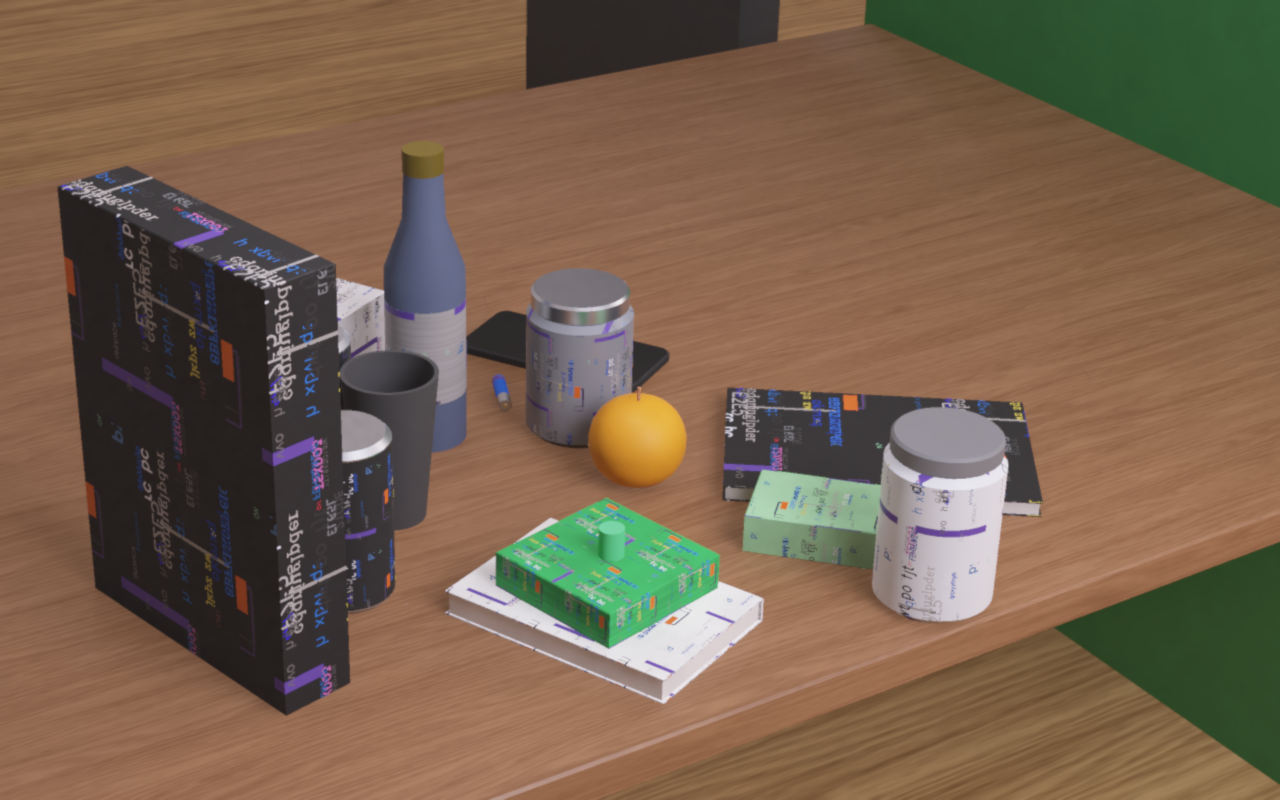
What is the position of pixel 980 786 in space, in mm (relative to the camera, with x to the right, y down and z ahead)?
(351, 398, 2352)

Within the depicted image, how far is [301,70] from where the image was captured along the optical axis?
13.829ft

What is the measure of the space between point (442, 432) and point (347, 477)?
25.0 centimetres

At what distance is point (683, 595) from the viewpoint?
1.490 meters

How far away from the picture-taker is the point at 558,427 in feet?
5.606

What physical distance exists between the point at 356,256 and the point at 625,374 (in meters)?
0.408

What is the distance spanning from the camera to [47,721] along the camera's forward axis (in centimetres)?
139.5

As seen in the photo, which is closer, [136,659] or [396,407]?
[136,659]

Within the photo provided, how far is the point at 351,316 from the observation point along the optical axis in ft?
5.708

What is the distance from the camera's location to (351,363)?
1.587 meters

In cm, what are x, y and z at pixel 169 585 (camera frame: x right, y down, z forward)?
(-30.0, 11.8, 145.6)

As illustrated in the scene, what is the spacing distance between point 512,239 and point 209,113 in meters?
2.074

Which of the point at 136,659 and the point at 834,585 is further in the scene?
the point at 834,585

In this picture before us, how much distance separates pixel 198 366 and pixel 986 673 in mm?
1390

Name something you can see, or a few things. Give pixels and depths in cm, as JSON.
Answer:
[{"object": "bottle", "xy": [429, 288], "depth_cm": 164.6}]

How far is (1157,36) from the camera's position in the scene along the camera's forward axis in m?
2.267

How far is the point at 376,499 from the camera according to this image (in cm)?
147.7
